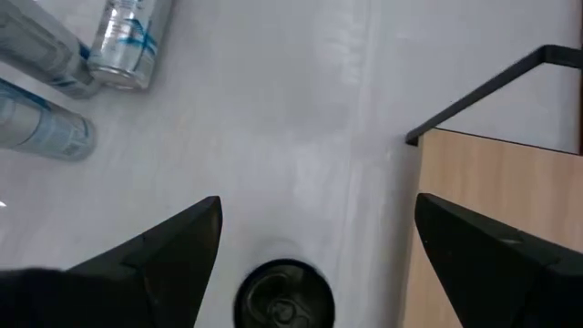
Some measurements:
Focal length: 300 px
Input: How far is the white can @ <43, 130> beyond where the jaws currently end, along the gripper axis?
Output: 15.3cm.
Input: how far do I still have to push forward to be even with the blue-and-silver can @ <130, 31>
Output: 22.3cm.
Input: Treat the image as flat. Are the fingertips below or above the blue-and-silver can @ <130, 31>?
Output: Below.
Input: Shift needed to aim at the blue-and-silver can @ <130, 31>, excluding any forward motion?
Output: Left by 17.0cm, up by 7.7cm.
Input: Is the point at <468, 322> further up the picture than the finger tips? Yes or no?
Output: No.
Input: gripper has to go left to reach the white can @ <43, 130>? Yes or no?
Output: Yes.
